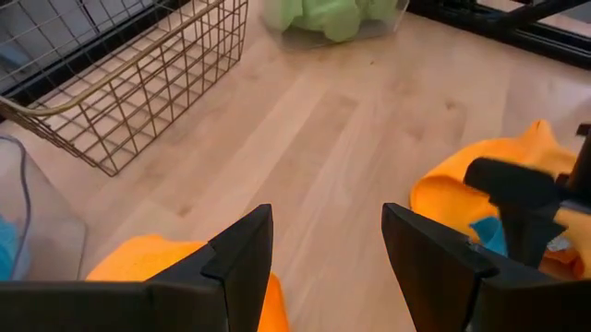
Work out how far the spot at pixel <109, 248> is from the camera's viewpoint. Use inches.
Roughly 10.9 inches.
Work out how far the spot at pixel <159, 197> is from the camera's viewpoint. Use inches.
Roughly 12.3 inches.
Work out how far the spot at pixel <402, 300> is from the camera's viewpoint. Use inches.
Roughly 10.8 inches.
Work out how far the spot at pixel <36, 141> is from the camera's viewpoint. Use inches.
Roughly 13.2 inches.
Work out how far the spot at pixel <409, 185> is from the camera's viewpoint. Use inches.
Roughly 13.6 inches.
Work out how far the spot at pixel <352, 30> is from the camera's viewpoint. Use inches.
Roughly 18.7 inches.
